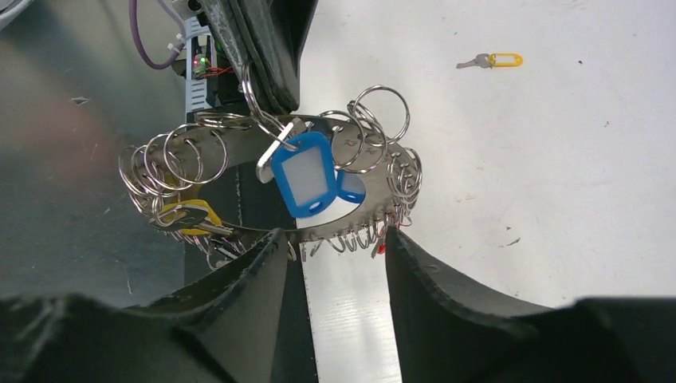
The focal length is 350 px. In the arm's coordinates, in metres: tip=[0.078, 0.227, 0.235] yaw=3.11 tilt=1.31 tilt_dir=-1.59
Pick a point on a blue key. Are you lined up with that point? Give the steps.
Blue key: pixel (301, 167)
Spot straight below the gripper: (347, 303)
Gap right in the picture ≈ -0.009 m
Gap up in the picture ≈ 0.014 m
Picture right, in the arm's axes = (cos(yaw), sin(yaw)) = (cos(3.11), sin(3.11)) = (-1.000, 0.032)
Picture up, in the arm's axes = (-sin(yaw), cos(yaw)) = (-0.032, -1.000)
Move = gap right * picture right + gap up * picture up = -0.009 * (-1.000, 0.032) + 0.014 * (-0.032, -1.000) = (0.009, -0.014) m
Goal = tip + move = (0.078, 0.227) + (0.009, -0.014) = (0.087, 0.213) m
Length of the move = sqrt(0.009^2 + (-0.014)^2) = 0.017 m
Lined up (within 0.02 m)? 0.017 < 0.02, so yes
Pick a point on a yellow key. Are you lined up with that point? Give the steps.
Yellow key: pixel (498, 59)
Spot straight below the gripper: (347, 303)
Gap right in the picture ≈ 0.214 m
Gap up in the picture ≈ 0.324 m
Picture right, in the arm's axes = (cos(yaw), sin(yaw)) = (cos(3.11), sin(3.11)) = (-1.000, 0.032)
Picture up, in the arm's axes = (-sin(yaw), cos(yaw)) = (-0.032, -1.000)
Move = gap right * picture right + gap up * picture up = 0.214 * (-1.000, 0.032) + 0.324 * (-0.032, -1.000) = (-0.224, -0.317) m
Goal = tip + move = (0.078, 0.227) + (-0.224, -0.317) = (-0.146, -0.090) m
Length of the move = sqrt((-0.224)^2 + (-0.317)^2) = 0.388 m
Lined up (within 0.02 m)? 0.388 >= 0.02, so no
